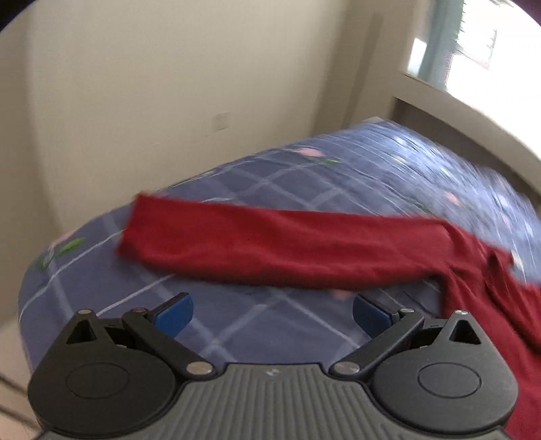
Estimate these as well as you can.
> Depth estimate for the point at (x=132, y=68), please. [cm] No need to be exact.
65 cm.
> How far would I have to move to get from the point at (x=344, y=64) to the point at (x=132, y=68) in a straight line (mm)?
1486 mm.
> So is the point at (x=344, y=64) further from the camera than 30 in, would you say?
Yes.
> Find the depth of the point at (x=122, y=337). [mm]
80 mm.
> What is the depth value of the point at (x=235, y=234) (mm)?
242 mm.
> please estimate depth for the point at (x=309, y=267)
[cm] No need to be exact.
23 cm.
